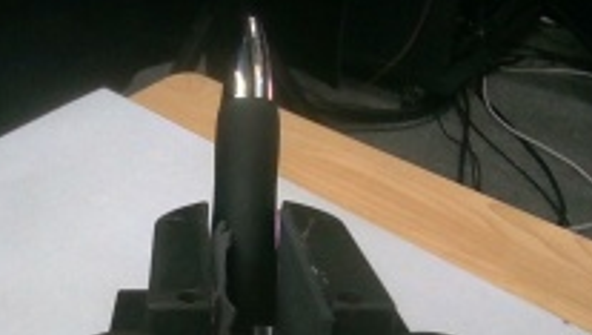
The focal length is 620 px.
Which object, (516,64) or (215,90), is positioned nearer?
(215,90)

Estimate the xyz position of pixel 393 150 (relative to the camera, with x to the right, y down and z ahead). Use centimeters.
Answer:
(23.2, -3.9, 162.3)

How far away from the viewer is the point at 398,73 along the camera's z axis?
162.9 cm

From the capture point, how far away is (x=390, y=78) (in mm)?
1656

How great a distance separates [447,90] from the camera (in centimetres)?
166.7

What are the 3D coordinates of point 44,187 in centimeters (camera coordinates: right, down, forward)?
(-18.0, 1.3, 42.5)

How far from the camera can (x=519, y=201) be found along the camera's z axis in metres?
1.466

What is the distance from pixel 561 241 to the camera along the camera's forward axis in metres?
0.427

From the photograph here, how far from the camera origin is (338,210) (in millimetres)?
416

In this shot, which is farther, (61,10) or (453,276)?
(61,10)

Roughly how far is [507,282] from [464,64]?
1424mm

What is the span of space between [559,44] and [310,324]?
215.1cm

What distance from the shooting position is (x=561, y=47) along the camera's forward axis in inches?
80.62

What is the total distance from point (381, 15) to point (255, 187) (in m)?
1.473

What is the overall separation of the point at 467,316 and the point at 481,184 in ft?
3.980

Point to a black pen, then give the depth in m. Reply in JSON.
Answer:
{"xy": [244, 207], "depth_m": 0.098}

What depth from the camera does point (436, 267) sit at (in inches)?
14.71

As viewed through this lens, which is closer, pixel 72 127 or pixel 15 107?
pixel 72 127
